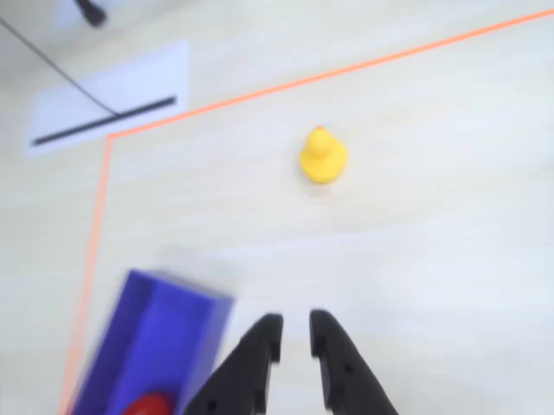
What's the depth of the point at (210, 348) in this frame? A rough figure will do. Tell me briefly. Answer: 29 cm, roughly.
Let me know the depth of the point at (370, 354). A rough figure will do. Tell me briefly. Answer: Roughly 26 cm.
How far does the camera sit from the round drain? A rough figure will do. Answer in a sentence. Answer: No round drain in view, so I can't say.
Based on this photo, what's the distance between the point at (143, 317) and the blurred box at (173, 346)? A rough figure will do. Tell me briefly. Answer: roughly 5 cm
